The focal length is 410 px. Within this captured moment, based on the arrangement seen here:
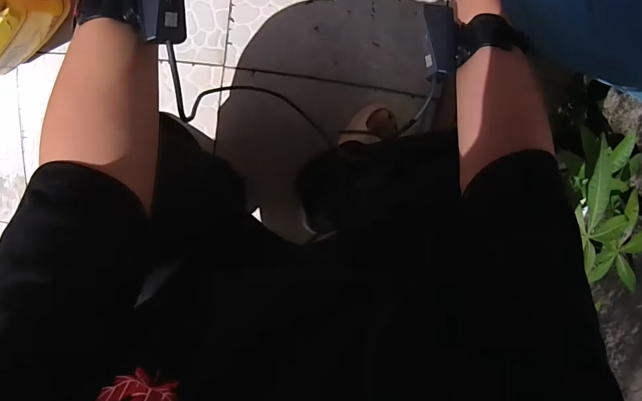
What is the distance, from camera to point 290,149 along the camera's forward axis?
2.455 feet

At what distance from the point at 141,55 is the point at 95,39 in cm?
3.7

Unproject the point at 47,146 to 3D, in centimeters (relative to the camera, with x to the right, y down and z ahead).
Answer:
(-19.2, -3.6, 24.2)

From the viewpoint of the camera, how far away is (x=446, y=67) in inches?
13.61

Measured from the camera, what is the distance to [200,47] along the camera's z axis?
64.3 centimetres

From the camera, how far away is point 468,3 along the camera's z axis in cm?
35.4

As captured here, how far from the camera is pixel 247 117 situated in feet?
2.331

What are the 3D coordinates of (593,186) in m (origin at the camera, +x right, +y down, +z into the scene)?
(0.379, -0.008, 0.471)

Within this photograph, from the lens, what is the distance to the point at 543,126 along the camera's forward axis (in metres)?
0.304

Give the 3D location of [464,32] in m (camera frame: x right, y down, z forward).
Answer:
(0.141, -0.148, 0.343)

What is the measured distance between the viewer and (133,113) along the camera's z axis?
0.873ft

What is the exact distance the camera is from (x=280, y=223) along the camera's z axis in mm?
837

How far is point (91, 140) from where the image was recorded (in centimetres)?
24.6
